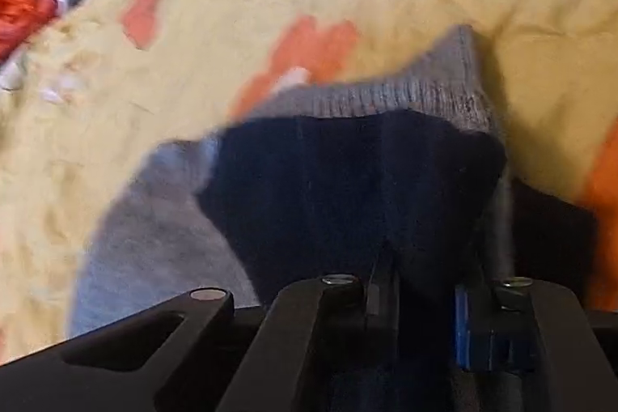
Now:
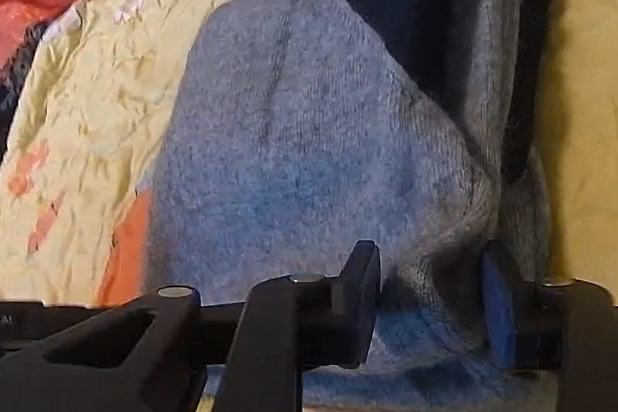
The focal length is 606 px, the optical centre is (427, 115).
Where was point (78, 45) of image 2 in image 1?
[21, 106]
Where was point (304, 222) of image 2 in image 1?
out of view
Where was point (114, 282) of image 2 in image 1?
out of view
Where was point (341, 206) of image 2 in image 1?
out of view
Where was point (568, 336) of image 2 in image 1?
on the gripper
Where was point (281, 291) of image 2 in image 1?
on the gripper
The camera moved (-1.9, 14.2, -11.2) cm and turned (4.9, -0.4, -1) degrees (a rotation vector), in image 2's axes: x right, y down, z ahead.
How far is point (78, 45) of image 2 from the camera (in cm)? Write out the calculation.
Match in image 1: (21, 106)
Lens distortion: too large to triangulate
Depth by eye: about 80.5 cm
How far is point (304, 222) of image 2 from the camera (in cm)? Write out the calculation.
Match in image 1: out of view, so can't triangulate
Depth by eye: about 18.5 cm
